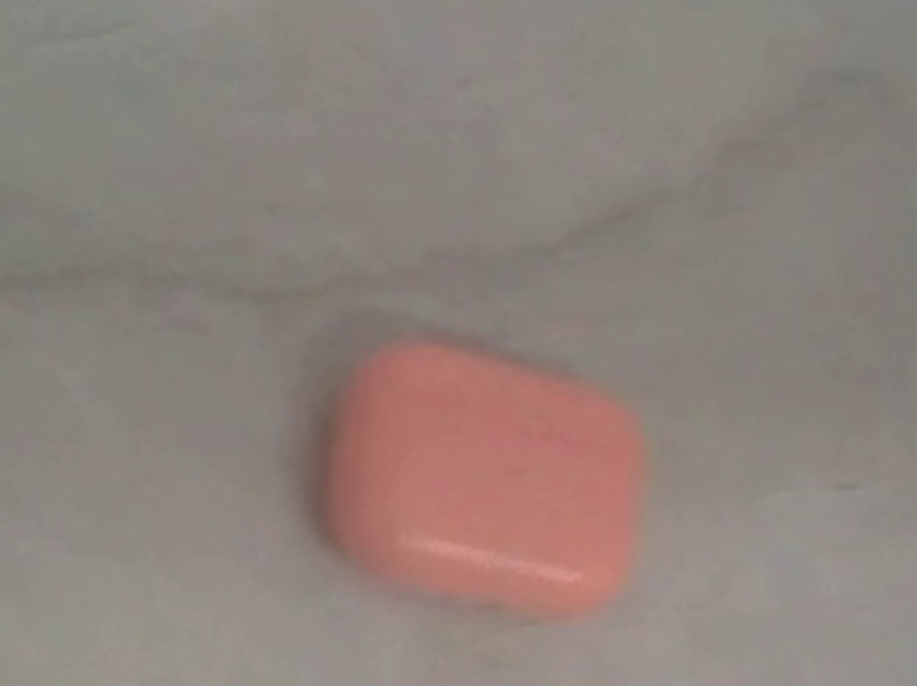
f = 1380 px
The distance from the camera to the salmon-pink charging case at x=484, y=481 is 9.5 in.
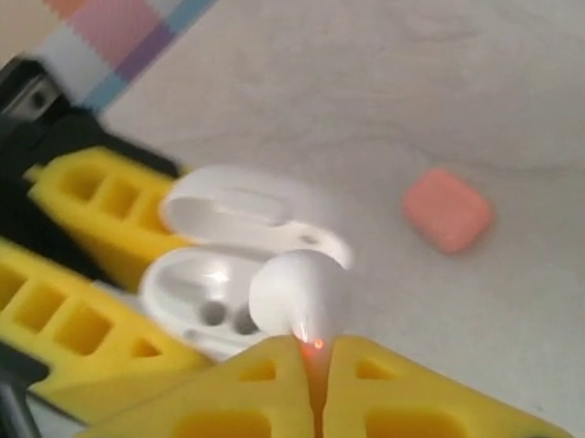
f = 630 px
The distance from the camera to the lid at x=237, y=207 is 5.3 in.
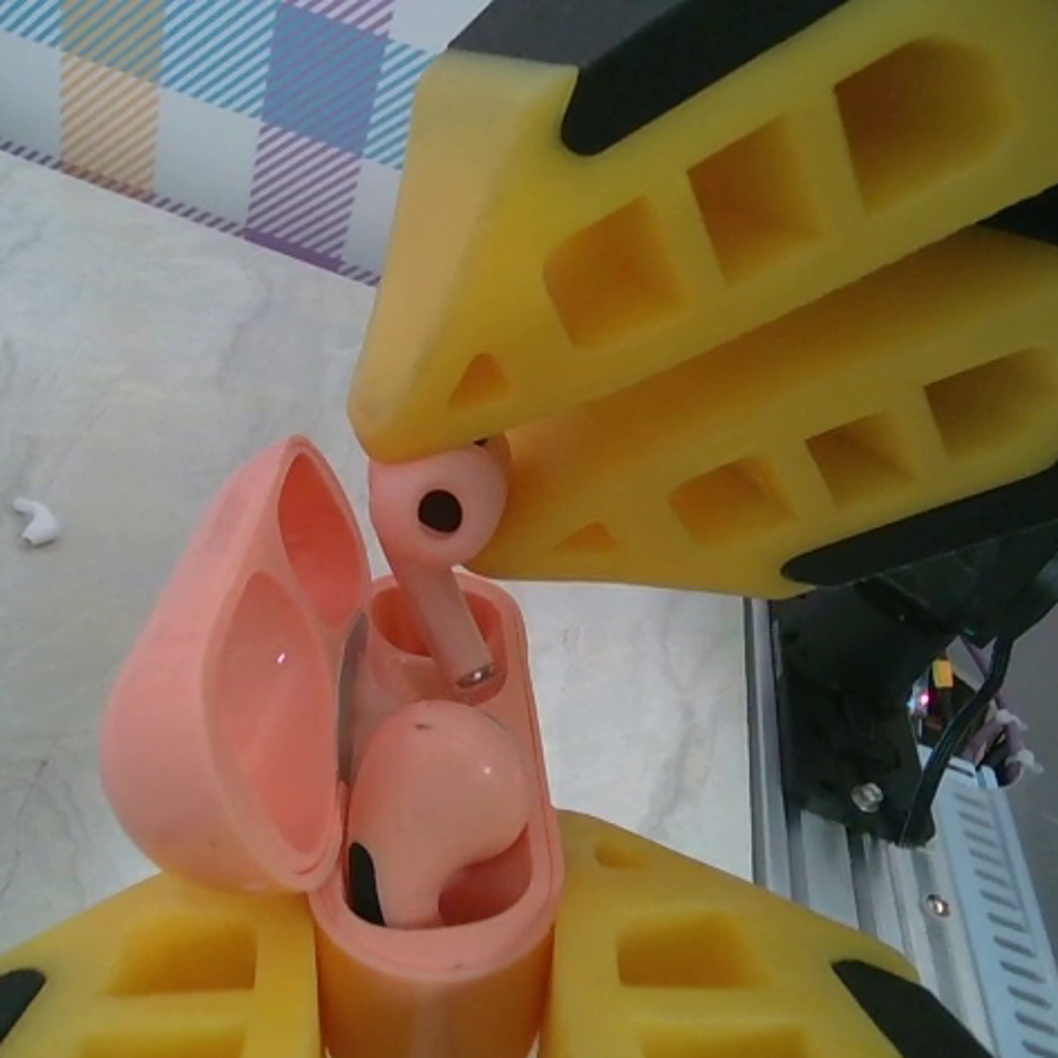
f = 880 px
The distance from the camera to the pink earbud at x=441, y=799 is 2.7 in.
